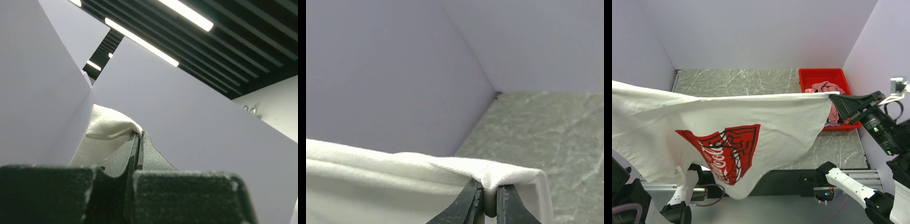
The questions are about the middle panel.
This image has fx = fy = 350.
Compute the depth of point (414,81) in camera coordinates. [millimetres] 1066 mm.
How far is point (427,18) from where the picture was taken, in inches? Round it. 43 in.
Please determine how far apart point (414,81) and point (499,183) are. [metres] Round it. 0.96 m.
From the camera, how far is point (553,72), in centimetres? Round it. 102 cm.
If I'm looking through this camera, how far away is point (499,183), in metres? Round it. 0.13 m.
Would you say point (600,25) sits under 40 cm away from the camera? No.
